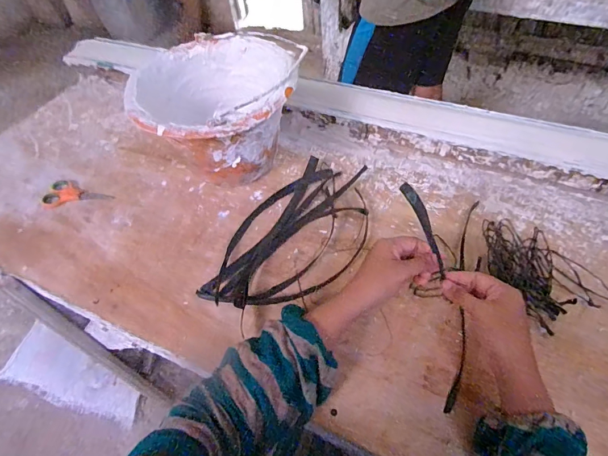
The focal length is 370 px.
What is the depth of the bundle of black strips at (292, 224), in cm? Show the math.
Edge pixels: (225, 302), (364, 165)
Actual size ≈ 29.7 cm
Size in pixels = √((364 − 225)² + (302 − 165)²) = 195 px
Depth = focal length × actual size / size in pixels = 370 × 29.7 / 195 = 56.4 cm
